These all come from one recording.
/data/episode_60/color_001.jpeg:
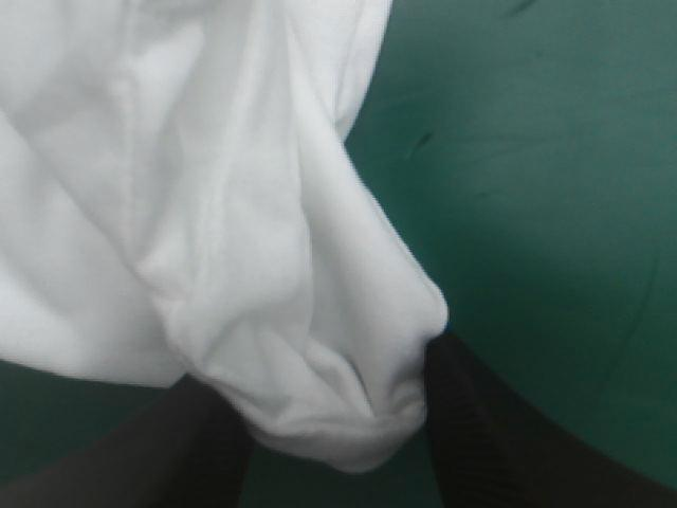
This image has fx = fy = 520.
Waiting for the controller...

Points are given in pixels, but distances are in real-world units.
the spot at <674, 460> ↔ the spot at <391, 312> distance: 8.3cm
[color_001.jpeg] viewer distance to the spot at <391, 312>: 10.3cm
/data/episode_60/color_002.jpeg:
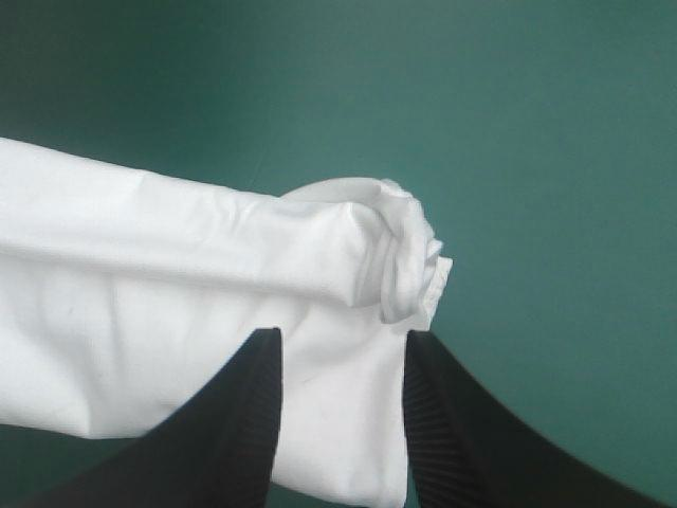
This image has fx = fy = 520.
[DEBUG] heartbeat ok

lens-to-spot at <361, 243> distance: 24.3cm
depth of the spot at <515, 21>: 29.0cm
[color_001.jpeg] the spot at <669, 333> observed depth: 11.7cm
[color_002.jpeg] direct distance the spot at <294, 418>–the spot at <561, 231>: 16.8cm
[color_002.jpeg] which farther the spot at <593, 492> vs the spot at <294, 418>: The spot at <294, 418>
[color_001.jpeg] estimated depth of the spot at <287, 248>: 9.7cm
